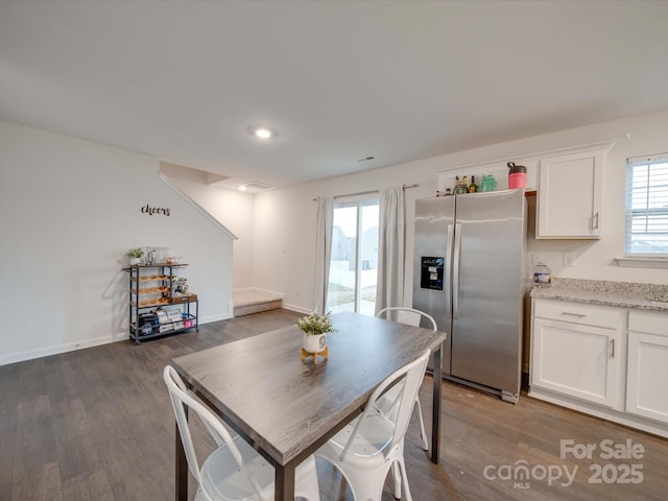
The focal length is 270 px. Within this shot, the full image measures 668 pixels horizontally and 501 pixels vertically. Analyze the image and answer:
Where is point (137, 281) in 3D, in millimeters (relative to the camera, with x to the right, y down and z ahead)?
(-2534, 397, 3520)

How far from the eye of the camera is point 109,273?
3.56m

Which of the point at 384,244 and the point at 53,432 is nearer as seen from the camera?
the point at 53,432

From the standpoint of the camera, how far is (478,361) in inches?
103

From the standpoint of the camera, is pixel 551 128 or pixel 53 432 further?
pixel 551 128

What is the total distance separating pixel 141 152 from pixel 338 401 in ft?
13.9

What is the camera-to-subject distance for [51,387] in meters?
2.47

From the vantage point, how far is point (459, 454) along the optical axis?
181cm

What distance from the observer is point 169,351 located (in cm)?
335

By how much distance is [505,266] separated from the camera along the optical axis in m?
2.49

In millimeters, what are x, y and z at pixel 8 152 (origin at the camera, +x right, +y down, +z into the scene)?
(-3436, -1031, 2889)

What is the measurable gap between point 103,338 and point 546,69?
206 inches

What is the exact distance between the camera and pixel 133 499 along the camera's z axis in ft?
4.75

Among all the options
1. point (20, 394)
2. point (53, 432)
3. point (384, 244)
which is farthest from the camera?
point (384, 244)

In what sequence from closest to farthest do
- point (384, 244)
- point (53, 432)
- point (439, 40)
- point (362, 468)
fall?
point (362, 468) < point (439, 40) < point (53, 432) < point (384, 244)

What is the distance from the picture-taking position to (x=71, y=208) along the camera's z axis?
10.7 ft

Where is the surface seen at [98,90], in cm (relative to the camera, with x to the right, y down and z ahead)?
(-191, -130, 222)

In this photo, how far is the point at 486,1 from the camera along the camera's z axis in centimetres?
135

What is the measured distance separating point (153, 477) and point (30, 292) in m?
2.84

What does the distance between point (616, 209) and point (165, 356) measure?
486 cm

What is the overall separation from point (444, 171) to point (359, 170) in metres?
1.53

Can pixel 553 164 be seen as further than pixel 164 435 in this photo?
Yes

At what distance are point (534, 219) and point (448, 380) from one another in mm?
1911
